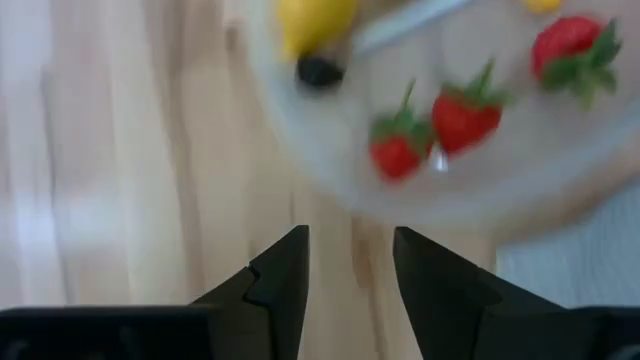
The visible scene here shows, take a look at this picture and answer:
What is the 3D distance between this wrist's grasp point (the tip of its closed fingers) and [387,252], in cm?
10.7

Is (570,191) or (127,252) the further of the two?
(127,252)

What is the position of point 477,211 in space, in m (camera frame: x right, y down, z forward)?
(0.094, 0.017, 0.196)

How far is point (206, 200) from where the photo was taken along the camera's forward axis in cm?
23.3

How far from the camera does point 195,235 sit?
0.764ft

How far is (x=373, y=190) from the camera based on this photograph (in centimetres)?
20.4

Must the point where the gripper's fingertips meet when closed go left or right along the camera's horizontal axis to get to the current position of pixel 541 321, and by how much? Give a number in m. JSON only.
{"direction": "right", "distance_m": 0.020}

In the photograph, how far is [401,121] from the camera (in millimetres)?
184

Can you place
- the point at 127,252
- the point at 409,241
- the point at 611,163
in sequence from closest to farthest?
the point at 409,241, the point at 611,163, the point at 127,252

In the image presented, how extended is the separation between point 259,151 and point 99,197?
0.133 metres

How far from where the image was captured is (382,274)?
209 mm

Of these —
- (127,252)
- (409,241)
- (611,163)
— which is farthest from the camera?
(127,252)

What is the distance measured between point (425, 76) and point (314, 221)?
115 mm

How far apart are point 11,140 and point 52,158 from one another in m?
0.043

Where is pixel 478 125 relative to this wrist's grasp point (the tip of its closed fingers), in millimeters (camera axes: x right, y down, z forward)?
(72, -50, 61)

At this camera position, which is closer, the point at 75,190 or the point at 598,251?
the point at 598,251

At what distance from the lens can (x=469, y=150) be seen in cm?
19.1

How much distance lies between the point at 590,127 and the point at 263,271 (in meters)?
0.196

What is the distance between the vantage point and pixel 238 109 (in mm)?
232

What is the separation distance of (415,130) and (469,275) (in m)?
0.121

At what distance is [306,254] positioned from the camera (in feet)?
0.292

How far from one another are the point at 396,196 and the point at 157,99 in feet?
0.620

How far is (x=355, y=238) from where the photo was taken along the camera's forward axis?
0.213 metres

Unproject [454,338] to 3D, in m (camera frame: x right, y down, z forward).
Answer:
(0.027, 0.032, 0.067)

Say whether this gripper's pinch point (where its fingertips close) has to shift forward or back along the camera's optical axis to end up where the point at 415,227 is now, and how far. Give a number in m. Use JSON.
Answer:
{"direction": "forward", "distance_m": 0.086}

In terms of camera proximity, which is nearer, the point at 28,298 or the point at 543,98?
the point at 543,98

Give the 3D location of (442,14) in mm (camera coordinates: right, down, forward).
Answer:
(70, -99, 188)
